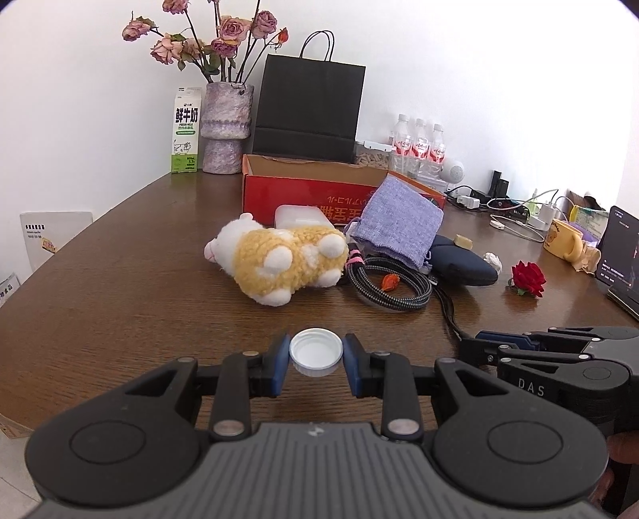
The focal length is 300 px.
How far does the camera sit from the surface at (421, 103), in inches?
31.2 in.
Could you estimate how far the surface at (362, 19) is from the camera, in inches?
25.6 in.
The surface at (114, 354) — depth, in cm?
17.2 cm.
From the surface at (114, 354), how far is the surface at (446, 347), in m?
0.266 m.
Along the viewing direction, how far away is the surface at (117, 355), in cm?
17.2 cm.
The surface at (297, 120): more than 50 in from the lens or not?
No.
